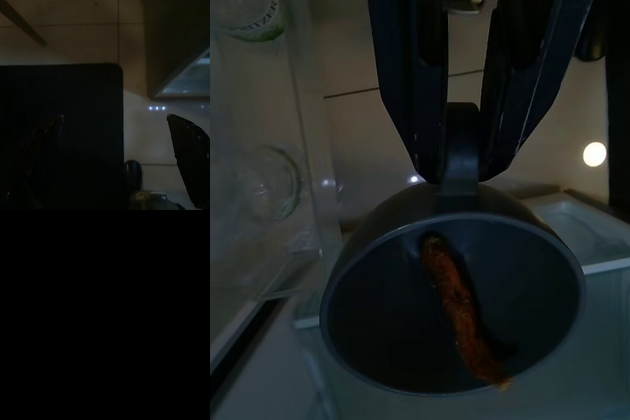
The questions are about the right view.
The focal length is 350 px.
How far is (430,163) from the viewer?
0.289 feet

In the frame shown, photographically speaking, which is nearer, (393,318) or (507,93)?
(507,93)

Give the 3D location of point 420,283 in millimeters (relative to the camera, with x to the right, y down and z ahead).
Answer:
(0, 41, 191)

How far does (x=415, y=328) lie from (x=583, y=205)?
48.6 centimetres

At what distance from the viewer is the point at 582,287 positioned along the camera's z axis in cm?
12.8

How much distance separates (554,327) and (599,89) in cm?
68.8

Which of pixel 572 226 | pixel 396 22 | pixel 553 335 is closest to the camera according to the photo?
pixel 396 22

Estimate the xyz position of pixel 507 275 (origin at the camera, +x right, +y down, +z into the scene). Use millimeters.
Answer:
(45, 34, 176)

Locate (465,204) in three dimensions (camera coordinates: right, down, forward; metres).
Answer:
(0.013, -0.002, 0.098)

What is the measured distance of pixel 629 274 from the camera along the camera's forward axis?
0.478 m

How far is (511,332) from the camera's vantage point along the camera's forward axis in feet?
0.559

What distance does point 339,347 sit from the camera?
0.139 m

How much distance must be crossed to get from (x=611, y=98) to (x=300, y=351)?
0.741 metres

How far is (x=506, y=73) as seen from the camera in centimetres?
6.9

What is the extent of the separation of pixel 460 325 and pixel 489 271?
0.119 feet

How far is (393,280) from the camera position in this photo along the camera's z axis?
183 millimetres

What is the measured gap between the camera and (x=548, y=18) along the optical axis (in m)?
0.063

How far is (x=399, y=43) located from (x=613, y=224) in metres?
0.524

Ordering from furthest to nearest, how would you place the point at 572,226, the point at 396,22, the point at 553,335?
the point at 572,226, the point at 553,335, the point at 396,22

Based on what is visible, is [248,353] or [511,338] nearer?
[511,338]

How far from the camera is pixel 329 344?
0.131m

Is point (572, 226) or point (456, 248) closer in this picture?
point (456, 248)

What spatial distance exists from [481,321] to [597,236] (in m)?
0.428
